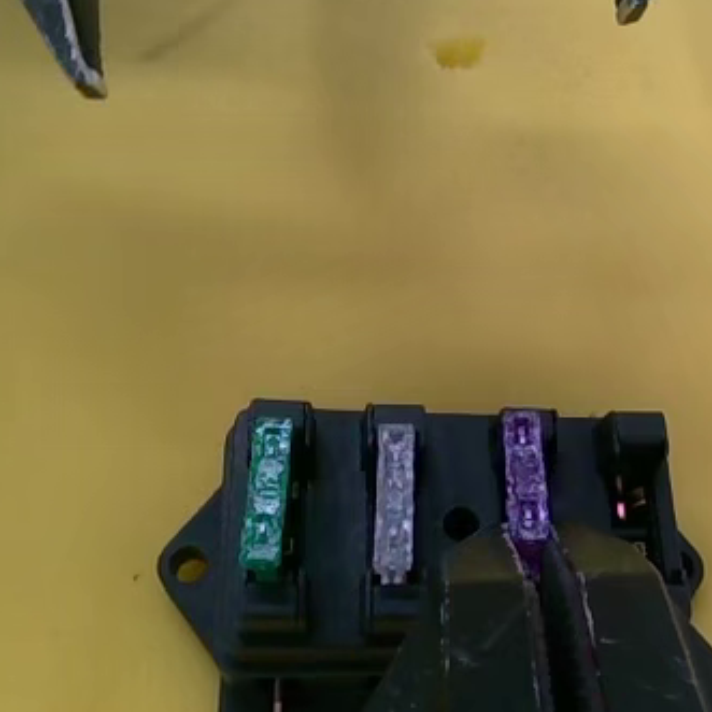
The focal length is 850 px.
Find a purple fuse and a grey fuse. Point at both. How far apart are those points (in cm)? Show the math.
Purple fuse: at (525, 463), depth ~ 11.9 cm
Grey fuse: at (394, 500), depth ~ 11.5 cm
Gap across the image ~ 1.9 cm
Depth gap = 11.9 - 11.5 = 0.4 cm
Distance = sqrt(gap across the image**2 + depth gap**2) = sqrt(1.9**2 + 0.4**2) = 1.9 cm
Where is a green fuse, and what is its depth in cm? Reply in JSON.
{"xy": [263, 500], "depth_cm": 11.2}
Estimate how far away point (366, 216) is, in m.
0.154
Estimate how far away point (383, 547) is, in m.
0.112
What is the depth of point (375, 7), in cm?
18.0
